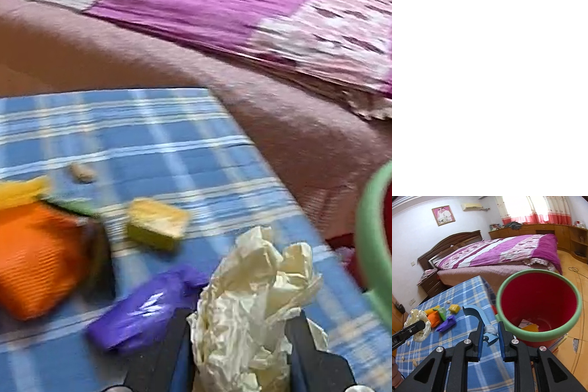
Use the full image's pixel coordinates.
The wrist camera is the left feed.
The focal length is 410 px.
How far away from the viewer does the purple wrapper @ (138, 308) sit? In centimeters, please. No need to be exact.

21 centimeters

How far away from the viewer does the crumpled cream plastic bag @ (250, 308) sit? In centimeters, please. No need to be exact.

11 centimeters

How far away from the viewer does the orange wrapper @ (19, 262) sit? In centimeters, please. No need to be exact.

19 centimeters

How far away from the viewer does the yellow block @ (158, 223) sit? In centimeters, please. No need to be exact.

27 centimeters

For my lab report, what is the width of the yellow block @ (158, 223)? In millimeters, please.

43 millimeters

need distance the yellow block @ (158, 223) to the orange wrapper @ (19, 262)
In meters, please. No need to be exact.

0.10 meters

